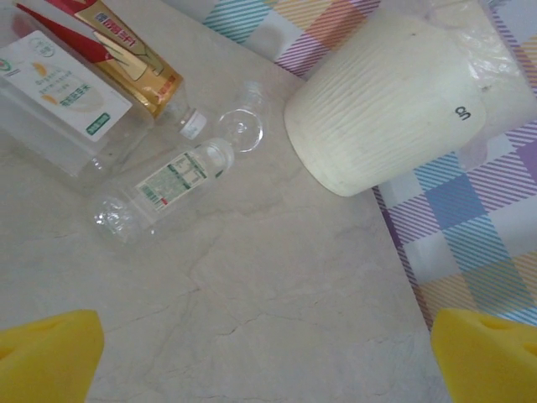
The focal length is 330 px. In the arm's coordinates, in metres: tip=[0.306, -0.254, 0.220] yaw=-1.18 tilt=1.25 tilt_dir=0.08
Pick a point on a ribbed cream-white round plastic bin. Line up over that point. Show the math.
Ribbed cream-white round plastic bin: pixel (398, 100)
Where the gripper would land: (52, 401)
Error right in the image: about 0.240 m
Error up in the image: about 0.344 m
Image right, in the arm's axes = (cos(yaw), sin(yaw)) = (cos(-1.18), sin(-1.18)) = (0.381, -0.925)
Image up, in the arm's axes = (-sin(yaw), cos(yaw)) = (0.925, 0.381)
Move = error right * image right + error up * image up = 0.240 * (0.381, -0.925) + 0.344 * (0.925, 0.381) = (0.410, -0.091) m
Target = tip + move = (0.306, -0.254) + (0.410, -0.091) = (0.716, -0.345) m
Distance to move = sqrt(0.410^2 + (-0.091)^2) = 0.420 m
Lined up before moving (within 0.02 m)? 0.420 >= 0.02, so no
